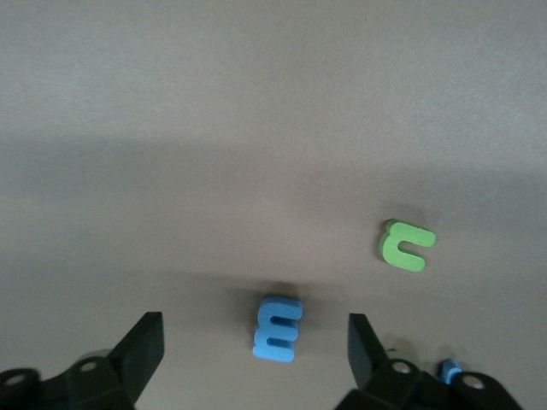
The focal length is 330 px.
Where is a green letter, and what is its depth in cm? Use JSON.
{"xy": [392, 248], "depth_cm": 17.0}
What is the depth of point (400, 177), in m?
0.171
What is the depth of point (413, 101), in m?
0.163
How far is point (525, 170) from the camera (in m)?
0.167
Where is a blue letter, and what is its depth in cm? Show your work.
Pixel: (277, 326)
Endpoints: (270, 360), (283, 296)
Size in the image = sqrt((283 - 270)^2 + (360 - 296)^2) = 65 px
Physical size: about 3.9 cm
Distance from the camera = focal length * physical size / size in the image = 330 * 3.9 / 65 = 19.8 cm
